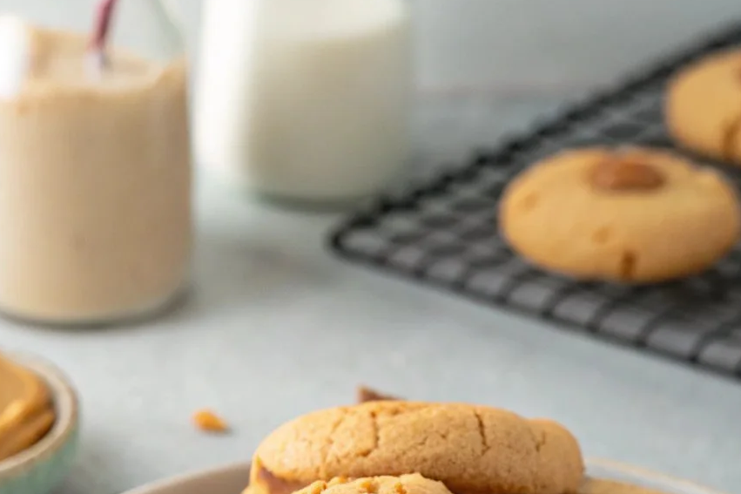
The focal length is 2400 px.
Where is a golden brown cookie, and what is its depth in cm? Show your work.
Position in the image: (422, 448)
Edges: (259, 445), (580, 456)
Span in the image = √((580 - 259)² + (456 - 445)²) = 321 px
True span ≈ 6.8 cm
Depth = focal length × true span / span in the image = 2400 × 6.8 / 321 = 50.8 cm
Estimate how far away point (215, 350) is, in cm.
73.8
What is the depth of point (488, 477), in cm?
51.1
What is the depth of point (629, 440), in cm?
68.5
